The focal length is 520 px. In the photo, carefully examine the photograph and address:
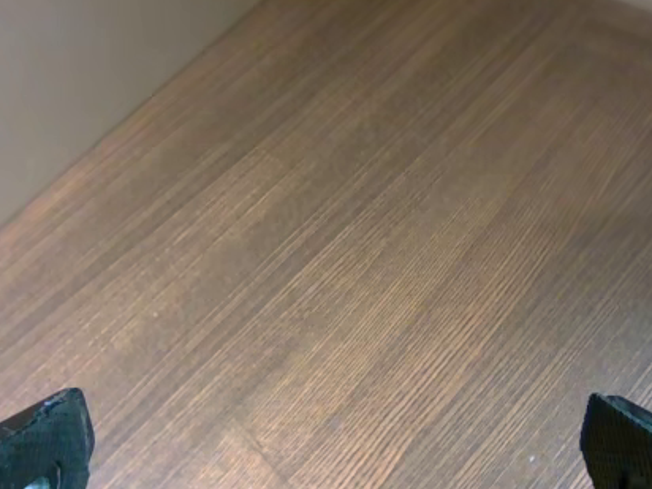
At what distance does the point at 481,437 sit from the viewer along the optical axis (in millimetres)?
317

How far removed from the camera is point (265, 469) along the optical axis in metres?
0.34

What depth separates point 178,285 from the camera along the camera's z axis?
40.9cm

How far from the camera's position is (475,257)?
1.217ft

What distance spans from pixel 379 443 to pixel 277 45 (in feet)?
1.26

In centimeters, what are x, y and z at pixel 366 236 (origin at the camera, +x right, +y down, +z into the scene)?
(3.2, -0.6, 39.7)

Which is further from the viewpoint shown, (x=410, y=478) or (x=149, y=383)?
(x=149, y=383)

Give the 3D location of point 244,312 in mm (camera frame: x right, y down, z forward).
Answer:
(-60, 50, 387)

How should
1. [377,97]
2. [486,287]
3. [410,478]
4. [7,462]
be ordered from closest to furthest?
[7,462]
[410,478]
[486,287]
[377,97]

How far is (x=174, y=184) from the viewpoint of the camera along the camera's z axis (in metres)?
0.46

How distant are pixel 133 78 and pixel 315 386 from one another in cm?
33.5

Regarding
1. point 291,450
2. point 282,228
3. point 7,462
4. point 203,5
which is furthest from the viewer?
point 203,5

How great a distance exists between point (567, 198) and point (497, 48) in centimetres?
16.8

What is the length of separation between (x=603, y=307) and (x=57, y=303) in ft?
1.35

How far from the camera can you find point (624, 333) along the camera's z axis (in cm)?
32.7

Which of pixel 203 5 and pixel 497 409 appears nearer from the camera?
pixel 497 409

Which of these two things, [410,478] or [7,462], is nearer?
[7,462]

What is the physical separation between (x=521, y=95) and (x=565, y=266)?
161 mm

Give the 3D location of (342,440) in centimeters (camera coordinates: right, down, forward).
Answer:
(1.1, 12.6, 33.3)

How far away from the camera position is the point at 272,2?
0.54 m

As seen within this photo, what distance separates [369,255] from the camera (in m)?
0.39

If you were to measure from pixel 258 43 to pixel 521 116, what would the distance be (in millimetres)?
270

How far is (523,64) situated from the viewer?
443 mm
